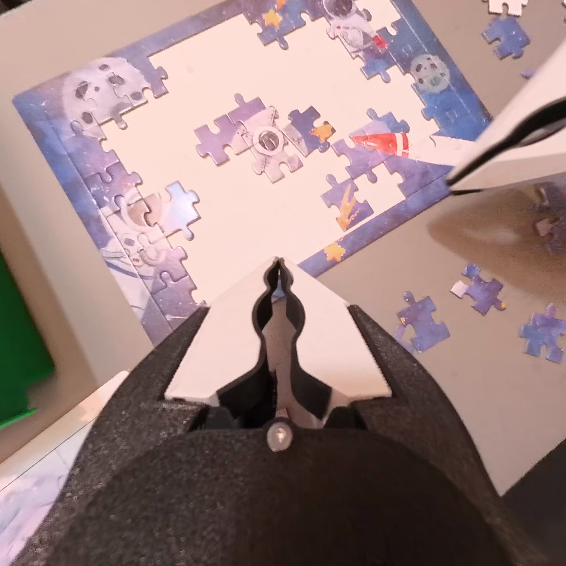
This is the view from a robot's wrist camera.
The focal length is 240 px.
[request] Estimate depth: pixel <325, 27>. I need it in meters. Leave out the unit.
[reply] 0.189
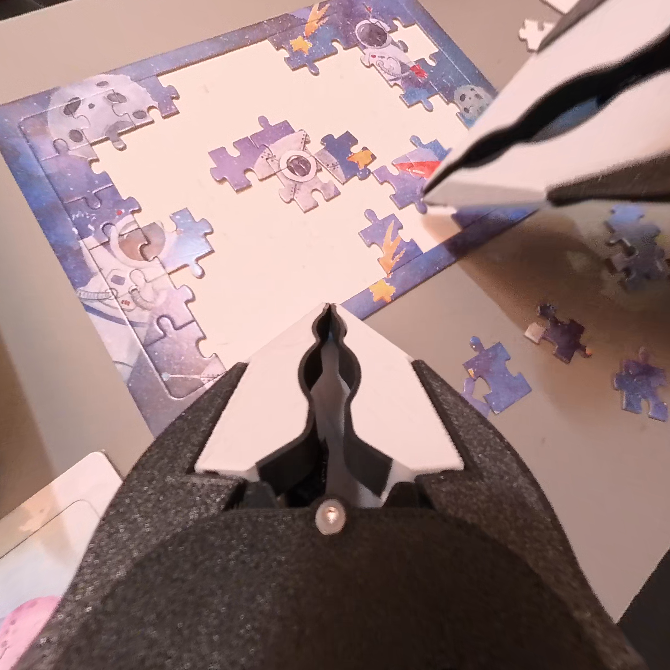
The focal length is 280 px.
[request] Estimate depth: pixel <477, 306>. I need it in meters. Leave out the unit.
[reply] 0.169
